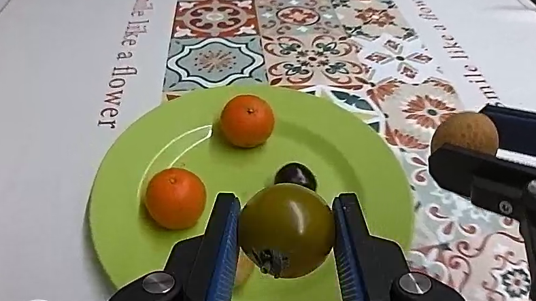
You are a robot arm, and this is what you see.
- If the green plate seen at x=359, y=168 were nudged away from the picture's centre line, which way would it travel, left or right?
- right
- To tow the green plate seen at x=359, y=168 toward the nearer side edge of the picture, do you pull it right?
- yes
